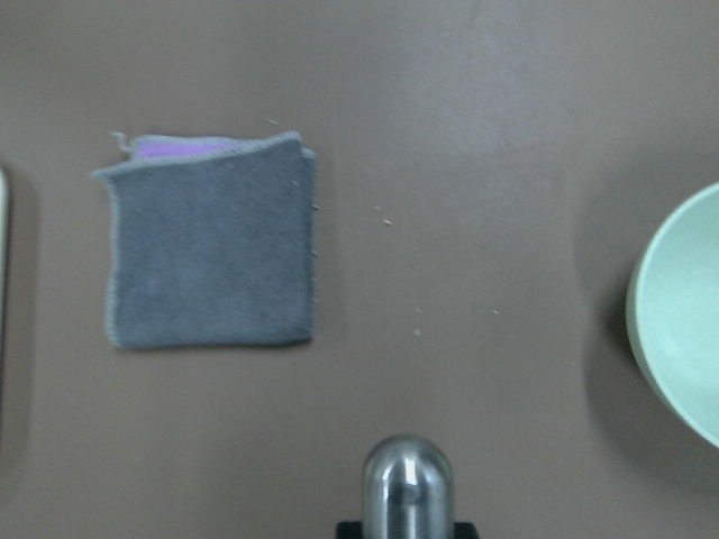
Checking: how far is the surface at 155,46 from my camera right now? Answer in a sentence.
The depth of the surface at 155,46 is 0.350 m.
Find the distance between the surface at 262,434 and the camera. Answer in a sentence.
The distance between the lens and the surface at 262,434 is 0.303 m.
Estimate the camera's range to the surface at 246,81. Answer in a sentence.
The distance between the lens and the surface at 246,81 is 0.339 m.
